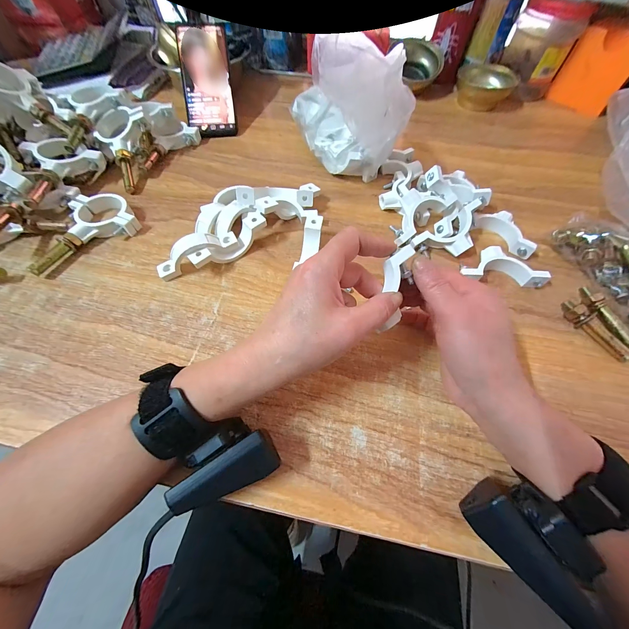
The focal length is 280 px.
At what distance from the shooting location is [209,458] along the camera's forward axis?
18.0 cm

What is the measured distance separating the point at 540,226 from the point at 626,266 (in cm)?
9.1

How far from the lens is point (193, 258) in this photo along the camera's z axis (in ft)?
0.925

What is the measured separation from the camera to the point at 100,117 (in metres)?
0.380

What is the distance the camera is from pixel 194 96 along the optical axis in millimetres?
430

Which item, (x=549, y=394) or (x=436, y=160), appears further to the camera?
(x=436, y=160)

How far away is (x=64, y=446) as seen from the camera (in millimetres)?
167

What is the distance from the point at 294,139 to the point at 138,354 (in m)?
0.386

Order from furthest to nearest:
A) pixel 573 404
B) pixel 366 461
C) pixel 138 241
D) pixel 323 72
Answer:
pixel 138 241, pixel 323 72, pixel 573 404, pixel 366 461

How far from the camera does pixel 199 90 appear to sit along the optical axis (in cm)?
42.9

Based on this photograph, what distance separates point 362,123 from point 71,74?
54.4cm

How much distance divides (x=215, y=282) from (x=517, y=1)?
0.651m

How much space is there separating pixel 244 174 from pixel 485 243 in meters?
0.333

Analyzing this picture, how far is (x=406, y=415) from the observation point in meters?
0.229

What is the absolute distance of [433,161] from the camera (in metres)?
0.417

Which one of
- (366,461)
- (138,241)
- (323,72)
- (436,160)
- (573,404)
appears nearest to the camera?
(366,461)

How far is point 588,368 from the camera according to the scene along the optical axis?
0.250m

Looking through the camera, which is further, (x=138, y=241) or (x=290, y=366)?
(x=138, y=241)

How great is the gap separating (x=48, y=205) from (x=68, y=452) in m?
0.348

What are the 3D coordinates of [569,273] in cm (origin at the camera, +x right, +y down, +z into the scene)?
(28.0, -4.5, 30.2)

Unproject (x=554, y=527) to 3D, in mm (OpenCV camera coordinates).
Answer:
(129, 115, 149)

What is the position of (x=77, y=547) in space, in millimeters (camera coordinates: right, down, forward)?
(-146, 143, 170)

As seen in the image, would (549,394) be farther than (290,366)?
Yes
